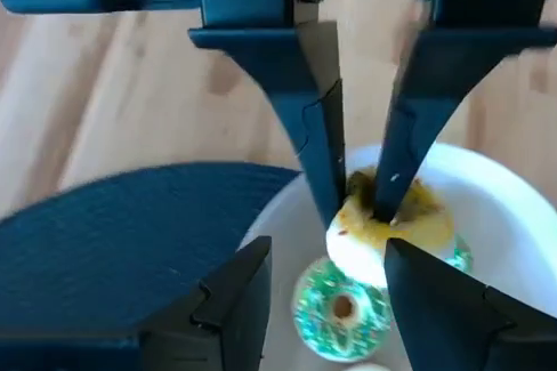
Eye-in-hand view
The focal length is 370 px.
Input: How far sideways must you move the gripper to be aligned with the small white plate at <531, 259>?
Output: Should be 121 millimetres to the right.
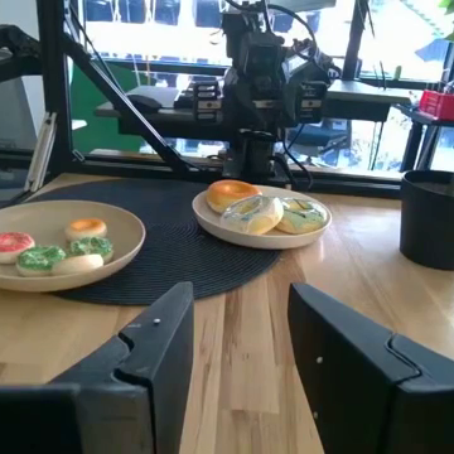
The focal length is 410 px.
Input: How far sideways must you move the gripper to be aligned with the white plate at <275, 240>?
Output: Should be 70 millimetres to the right.
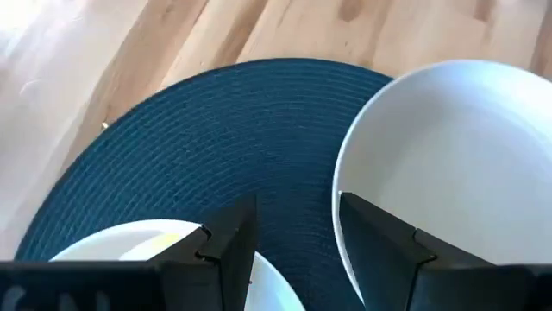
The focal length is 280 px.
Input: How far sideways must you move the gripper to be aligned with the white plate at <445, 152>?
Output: Should be 120 millimetres to the right.
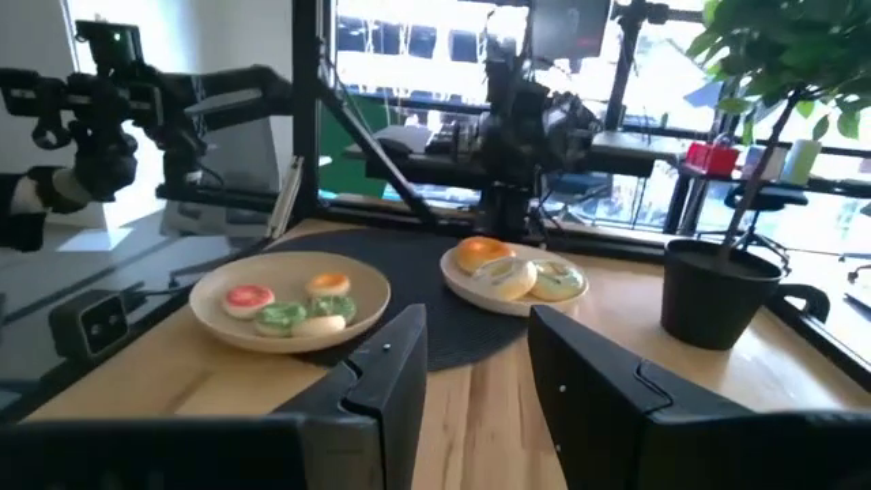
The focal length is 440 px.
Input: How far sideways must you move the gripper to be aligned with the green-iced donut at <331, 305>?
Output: Should be 125 millimetres to the left.
